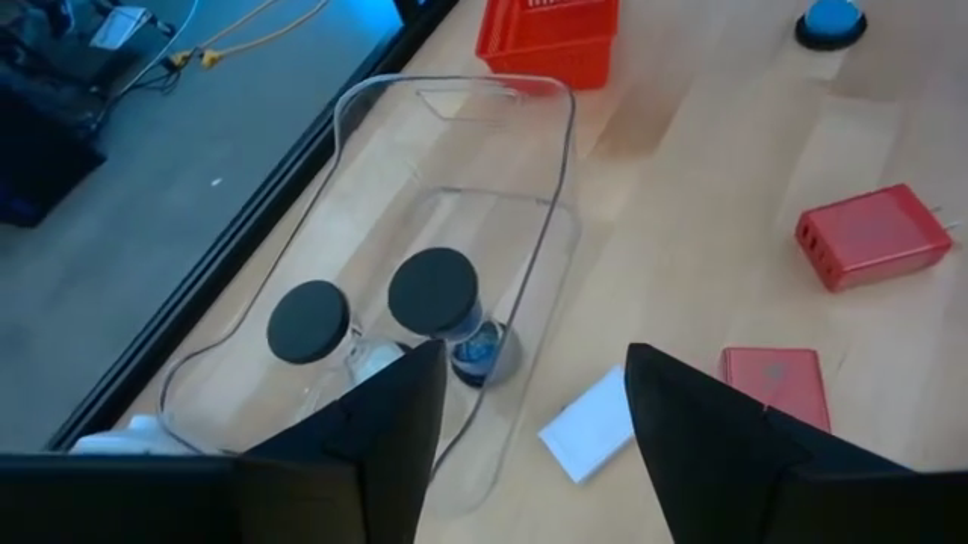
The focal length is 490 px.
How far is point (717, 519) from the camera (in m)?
0.07
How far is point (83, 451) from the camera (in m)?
0.30
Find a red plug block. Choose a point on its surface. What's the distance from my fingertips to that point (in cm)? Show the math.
Where the fingertips would meet: at (533, 362), depth ~ 11.0 cm
Red plug block: at (871, 236), depth ~ 26.9 cm
Ahead = object depth - fingertip depth = 26.9 - 11.0 = 15.9 cm
Right of the fingertips ~ 20.3 cm
Down from the fingertips ~ -4.2 cm
Distance = sqrt(ahead**2 + right**2 + down**2) = sqrt(15.9**2 + 20.3**2 + (-4.2)**2) = 26.1 cm
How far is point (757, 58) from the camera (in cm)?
38.7
